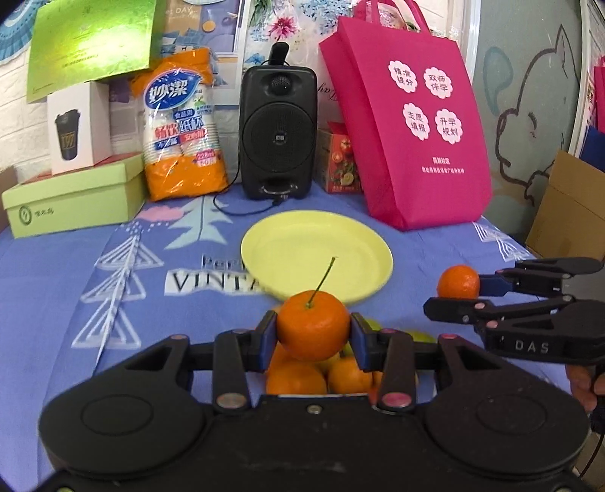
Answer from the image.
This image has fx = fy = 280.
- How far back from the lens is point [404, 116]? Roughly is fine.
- 0.43 m
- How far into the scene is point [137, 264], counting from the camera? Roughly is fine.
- 0.30 m
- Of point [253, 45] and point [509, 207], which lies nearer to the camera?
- Point [253, 45]
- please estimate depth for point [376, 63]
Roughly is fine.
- 0.41 m
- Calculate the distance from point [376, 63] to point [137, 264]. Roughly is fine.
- 0.49 m
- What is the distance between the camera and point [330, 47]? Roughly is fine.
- 0.44 m
